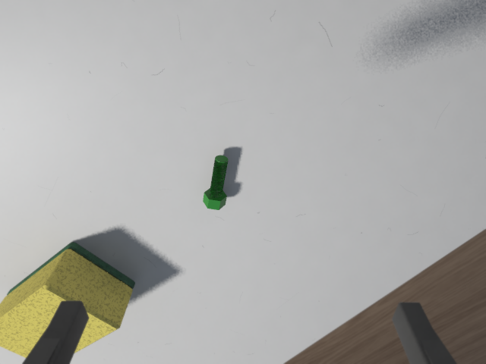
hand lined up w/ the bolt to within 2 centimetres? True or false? false
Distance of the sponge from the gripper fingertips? about 16.5 centimetres
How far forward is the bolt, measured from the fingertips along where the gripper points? about 10.1 centimetres
